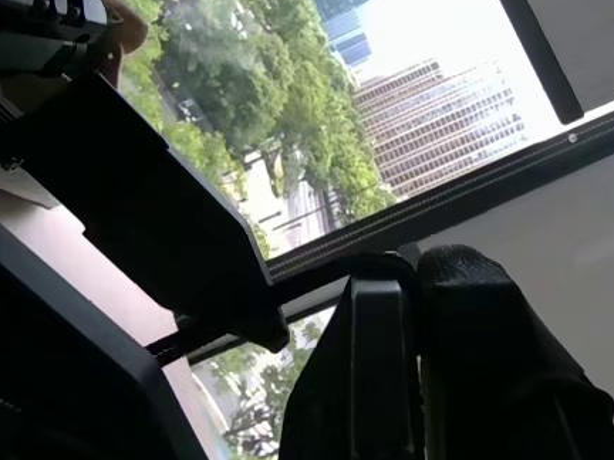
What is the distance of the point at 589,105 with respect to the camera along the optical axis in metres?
0.60

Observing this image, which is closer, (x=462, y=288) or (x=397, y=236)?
(x=462, y=288)

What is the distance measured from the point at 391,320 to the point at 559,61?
63.1cm

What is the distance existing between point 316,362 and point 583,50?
64.8 centimetres

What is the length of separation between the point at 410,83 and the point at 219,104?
1.123ft

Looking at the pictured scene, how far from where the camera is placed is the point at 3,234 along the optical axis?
0.267 ft

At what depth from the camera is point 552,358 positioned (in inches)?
2.47

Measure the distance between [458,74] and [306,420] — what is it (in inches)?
34.47

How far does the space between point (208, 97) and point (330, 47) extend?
250mm

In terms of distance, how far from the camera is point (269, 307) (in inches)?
5.40

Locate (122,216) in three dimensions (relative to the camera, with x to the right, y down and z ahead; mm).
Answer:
(-44, -3, 140)

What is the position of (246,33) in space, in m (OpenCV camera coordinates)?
(-0.104, -0.343, 0.997)

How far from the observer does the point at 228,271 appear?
137 mm

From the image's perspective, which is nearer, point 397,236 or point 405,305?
point 405,305

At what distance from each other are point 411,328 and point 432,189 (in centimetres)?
57.7

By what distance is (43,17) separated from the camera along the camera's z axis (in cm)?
13.2

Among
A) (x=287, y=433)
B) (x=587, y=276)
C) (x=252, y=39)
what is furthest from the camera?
(x=252, y=39)

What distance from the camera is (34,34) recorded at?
0.14 metres

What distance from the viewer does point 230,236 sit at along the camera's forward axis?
0.14 metres

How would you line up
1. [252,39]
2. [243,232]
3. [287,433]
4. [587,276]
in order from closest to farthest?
[287,433]
[243,232]
[587,276]
[252,39]

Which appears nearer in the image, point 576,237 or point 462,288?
point 462,288

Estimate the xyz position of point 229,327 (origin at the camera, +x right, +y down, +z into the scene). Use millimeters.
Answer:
(-19, 24, 141)

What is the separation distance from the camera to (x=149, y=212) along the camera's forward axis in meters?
0.14
